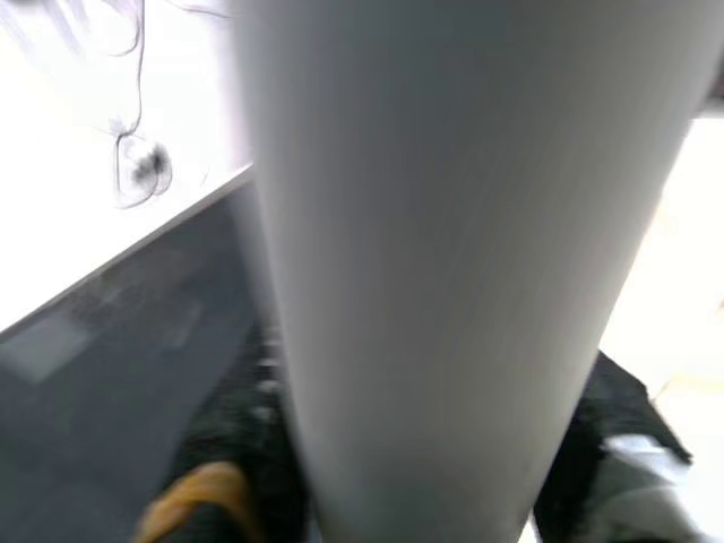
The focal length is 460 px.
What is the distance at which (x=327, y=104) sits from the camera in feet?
0.136

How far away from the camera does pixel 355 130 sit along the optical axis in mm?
42

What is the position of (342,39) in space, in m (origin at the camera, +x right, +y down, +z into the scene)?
(-0.002, -0.019, 0.038)

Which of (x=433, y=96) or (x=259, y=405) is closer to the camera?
(x=433, y=96)

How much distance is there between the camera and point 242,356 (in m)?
0.068

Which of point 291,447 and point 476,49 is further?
point 291,447

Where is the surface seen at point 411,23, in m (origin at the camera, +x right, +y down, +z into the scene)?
(0.004, -0.020, 0.037)

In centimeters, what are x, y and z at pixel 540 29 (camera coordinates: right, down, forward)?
(1.4, -1.9, 3.6)

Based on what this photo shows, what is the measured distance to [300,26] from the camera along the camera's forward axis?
39 millimetres

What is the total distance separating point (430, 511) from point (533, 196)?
0.040 meters

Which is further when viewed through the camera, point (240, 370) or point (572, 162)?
point (240, 370)

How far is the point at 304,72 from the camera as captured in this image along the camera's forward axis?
0.041 meters

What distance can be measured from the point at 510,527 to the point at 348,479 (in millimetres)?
25

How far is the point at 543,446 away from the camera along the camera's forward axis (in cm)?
5.6

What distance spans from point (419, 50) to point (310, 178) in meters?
0.016

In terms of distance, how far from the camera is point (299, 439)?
0.059 m

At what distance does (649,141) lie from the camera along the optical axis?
4.3cm

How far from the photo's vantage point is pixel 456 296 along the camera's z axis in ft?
0.159
